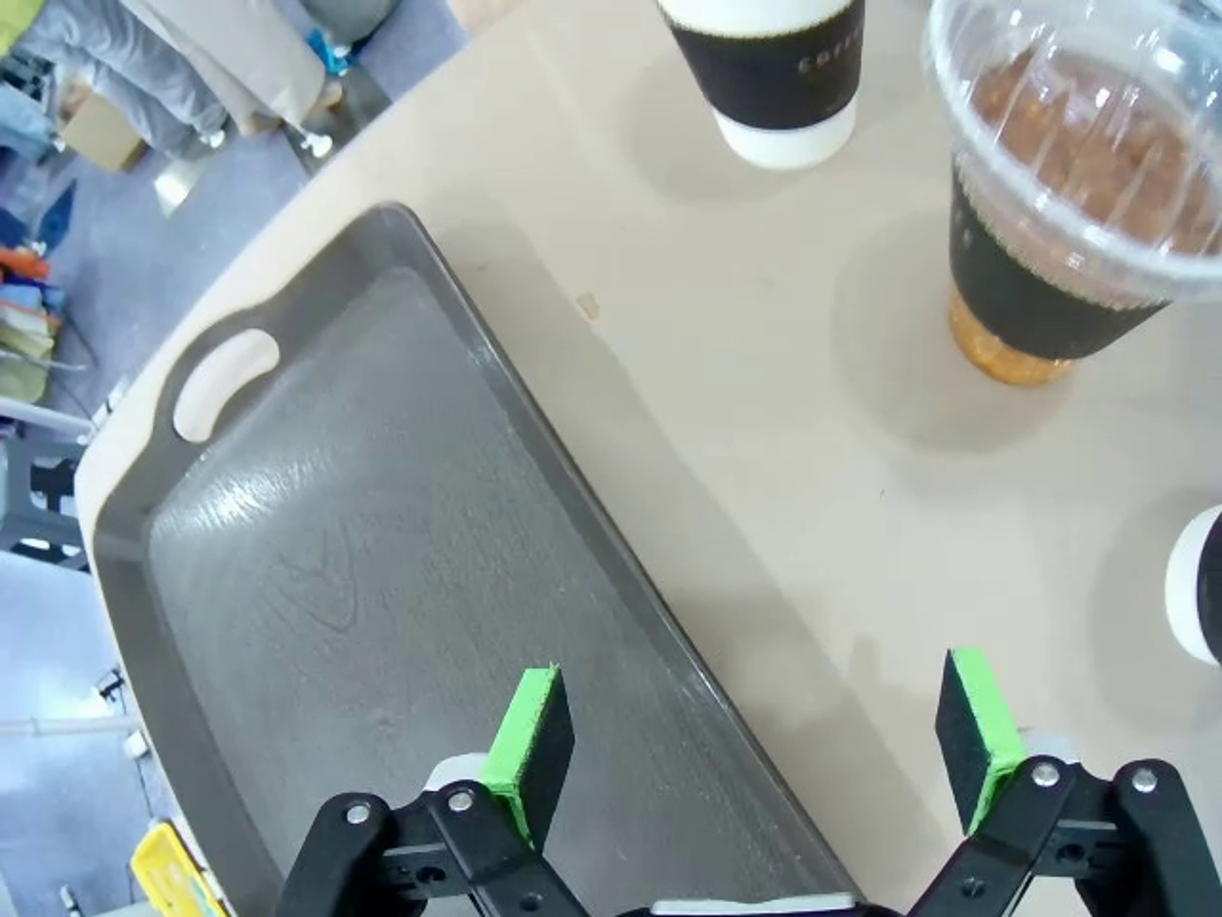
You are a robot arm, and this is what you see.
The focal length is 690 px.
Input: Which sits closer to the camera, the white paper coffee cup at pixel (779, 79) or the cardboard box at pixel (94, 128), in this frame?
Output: white paper coffee cup
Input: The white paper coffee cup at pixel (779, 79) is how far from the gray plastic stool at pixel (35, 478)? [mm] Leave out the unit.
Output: 2119
